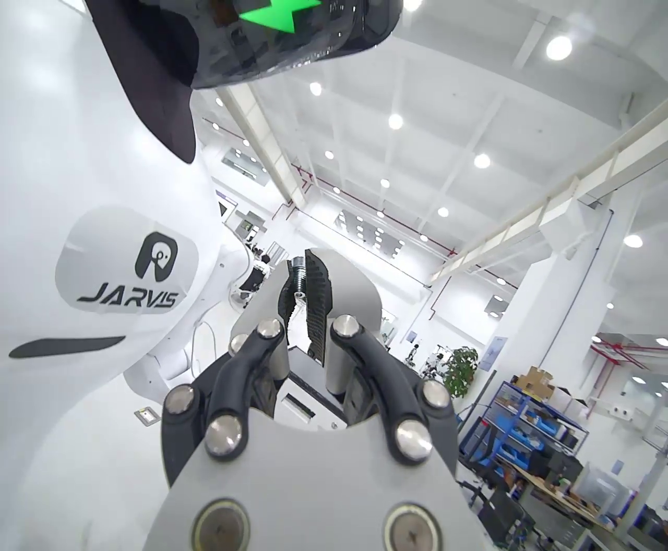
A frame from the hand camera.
Taking 0.3 ft as the threshold, is the point at column 129, row 318 beyond it from the camera? Write 1 for yes and 0 for no. 1
How far away from the viewer does the point at column 469, row 48 sit? Round it. around 11 ft
What distance separates the point at column 349, row 80 from the camera? Round it. around 15 ft
Is the point at column 511, row 78 more remote from the camera than the point at column 527, row 384? Write 1 for yes and 0 for no. 0
